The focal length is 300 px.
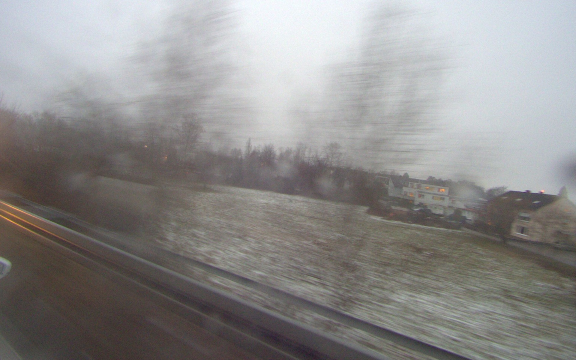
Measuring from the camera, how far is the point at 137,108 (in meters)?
8.45

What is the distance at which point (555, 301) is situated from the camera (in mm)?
24932

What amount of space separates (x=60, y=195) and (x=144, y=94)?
24.2 feet

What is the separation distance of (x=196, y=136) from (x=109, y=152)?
711 centimetres

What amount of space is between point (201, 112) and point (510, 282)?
111 ft

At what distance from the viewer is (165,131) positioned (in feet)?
27.0

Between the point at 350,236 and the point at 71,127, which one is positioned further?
the point at 71,127

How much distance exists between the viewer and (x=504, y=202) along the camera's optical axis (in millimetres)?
53196

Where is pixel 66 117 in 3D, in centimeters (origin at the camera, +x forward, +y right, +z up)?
(1150, -866, 265)

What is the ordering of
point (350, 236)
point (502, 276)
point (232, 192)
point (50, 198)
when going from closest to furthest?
1. point (350, 236)
2. point (232, 192)
3. point (50, 198)
4. point (502, 276)

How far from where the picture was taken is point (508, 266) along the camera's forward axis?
35900 millimetres

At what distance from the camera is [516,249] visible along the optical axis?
49.0 metres

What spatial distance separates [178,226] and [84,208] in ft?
20.8

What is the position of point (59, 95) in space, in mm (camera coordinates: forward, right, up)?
(11500, -8924, 3456)

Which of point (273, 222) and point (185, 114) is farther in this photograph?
point (273, 222)

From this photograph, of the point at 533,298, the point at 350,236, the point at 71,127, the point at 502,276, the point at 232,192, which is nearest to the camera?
the point at 350,236

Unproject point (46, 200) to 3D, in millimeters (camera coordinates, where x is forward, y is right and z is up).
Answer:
(12645, -10351, -523)

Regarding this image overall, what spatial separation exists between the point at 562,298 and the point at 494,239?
33.0 metres

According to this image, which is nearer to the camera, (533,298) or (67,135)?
(67,135)

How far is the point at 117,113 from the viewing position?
11471mm

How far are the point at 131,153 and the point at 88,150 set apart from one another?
4765mm

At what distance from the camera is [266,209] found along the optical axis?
935 centimetres

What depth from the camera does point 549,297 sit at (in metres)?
26.3
